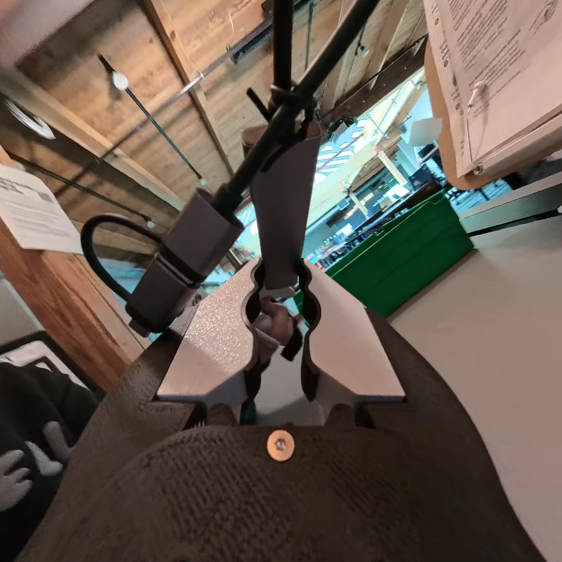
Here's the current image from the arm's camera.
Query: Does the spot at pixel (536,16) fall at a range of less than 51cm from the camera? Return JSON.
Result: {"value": true}
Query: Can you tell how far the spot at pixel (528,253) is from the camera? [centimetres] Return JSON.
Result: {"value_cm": 26}
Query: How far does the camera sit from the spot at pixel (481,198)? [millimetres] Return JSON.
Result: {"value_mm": 3822}
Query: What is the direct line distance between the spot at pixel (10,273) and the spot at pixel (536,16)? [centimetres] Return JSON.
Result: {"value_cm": 132}
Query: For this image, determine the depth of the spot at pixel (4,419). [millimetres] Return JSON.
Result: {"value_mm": 245}
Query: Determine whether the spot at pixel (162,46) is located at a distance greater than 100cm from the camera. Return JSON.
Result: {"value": true}
